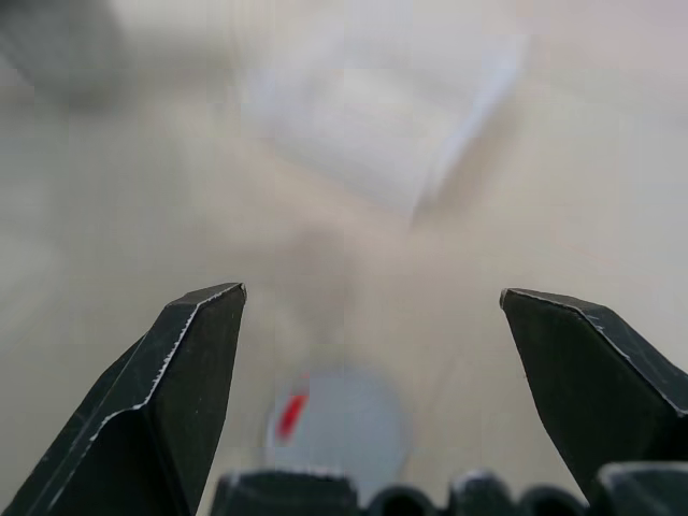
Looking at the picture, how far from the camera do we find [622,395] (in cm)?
6.4

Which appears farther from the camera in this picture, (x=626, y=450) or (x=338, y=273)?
(x=338, y=273)

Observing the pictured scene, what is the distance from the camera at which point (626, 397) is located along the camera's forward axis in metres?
0.063

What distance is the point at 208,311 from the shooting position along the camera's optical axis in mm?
77

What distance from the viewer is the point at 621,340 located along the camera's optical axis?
0.221ft

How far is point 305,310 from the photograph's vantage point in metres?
0.170

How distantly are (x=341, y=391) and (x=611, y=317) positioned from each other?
0.101 meters

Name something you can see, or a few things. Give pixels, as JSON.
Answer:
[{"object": "lid", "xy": [339, 426]}]

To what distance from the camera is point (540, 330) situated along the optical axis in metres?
0.087

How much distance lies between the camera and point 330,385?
0.155 m

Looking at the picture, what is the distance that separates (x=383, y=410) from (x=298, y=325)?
0.045 m

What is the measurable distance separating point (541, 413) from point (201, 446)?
67 millimetres

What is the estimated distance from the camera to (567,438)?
7.8 centimetres

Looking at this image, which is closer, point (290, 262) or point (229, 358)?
point (229, 358)

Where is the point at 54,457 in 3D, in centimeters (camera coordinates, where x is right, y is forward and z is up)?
(-3.6, 5.4, -2.6)

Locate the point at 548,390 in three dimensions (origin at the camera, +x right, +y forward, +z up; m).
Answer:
(0.042, 0.084, -0.027)

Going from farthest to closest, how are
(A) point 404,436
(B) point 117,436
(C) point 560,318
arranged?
1. (A) point 404,436
2. (C) point 560,318
3. (B) point 117,436
